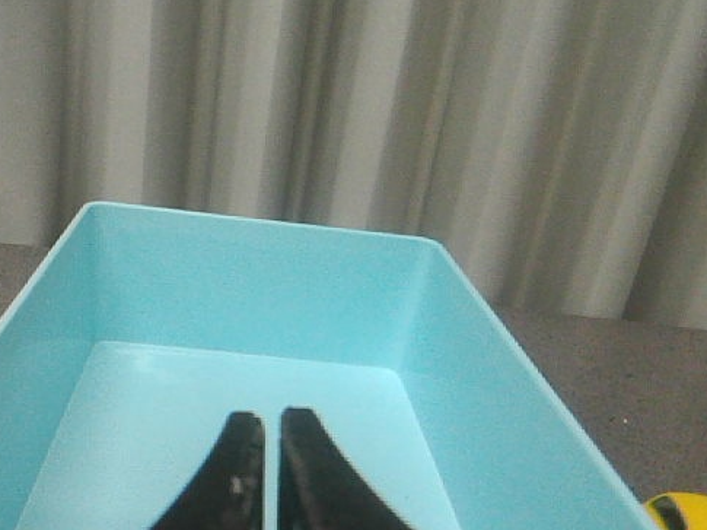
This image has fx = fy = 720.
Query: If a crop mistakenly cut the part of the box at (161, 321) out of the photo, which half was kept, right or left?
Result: Right
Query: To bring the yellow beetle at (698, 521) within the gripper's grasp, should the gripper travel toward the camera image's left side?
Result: No
